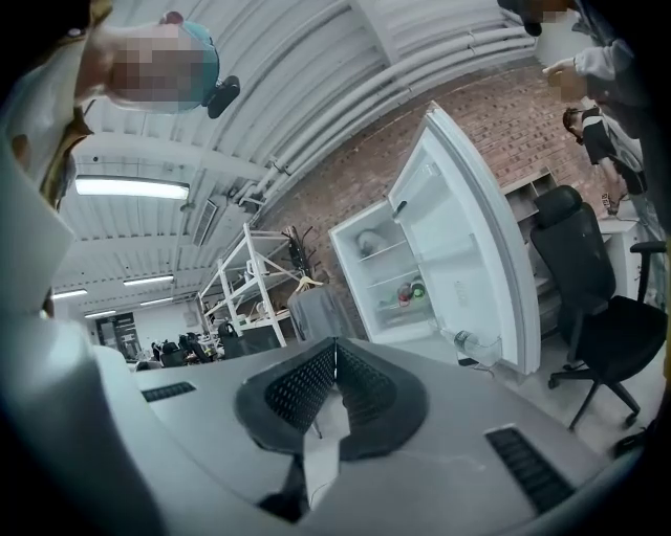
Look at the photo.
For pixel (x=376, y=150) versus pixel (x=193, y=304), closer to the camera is pixel (x=376, y=150).
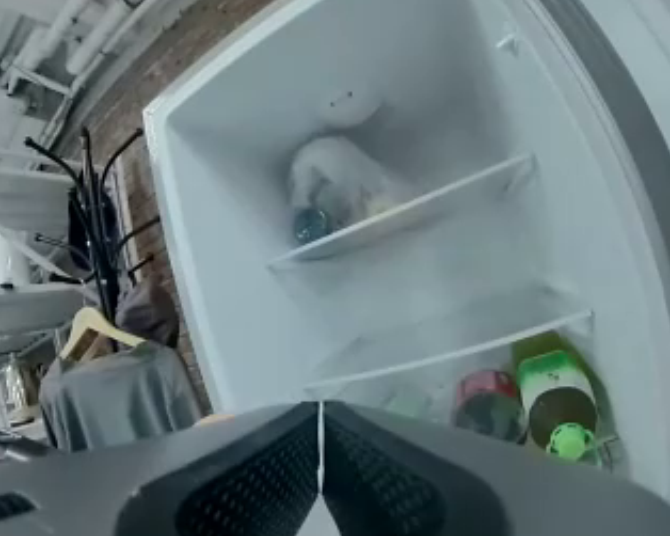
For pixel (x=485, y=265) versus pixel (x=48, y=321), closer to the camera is pixel (x=485, y=265).
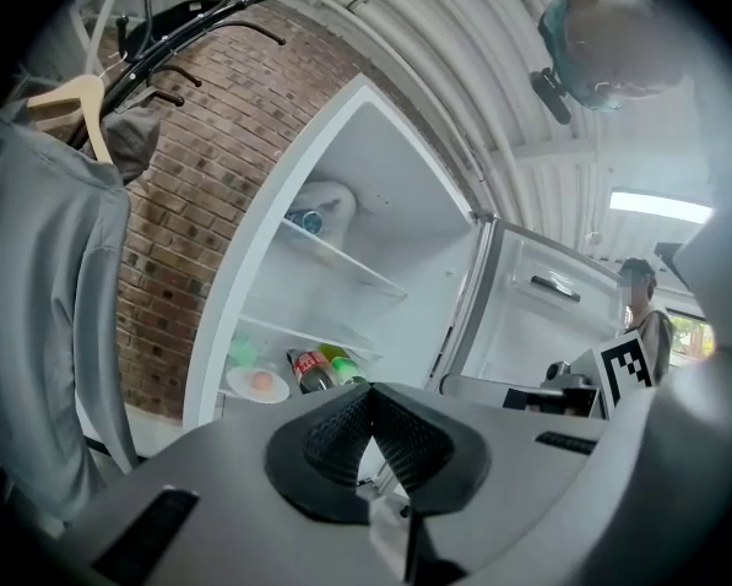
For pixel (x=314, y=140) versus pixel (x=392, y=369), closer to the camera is pixel (x=314, y=140).
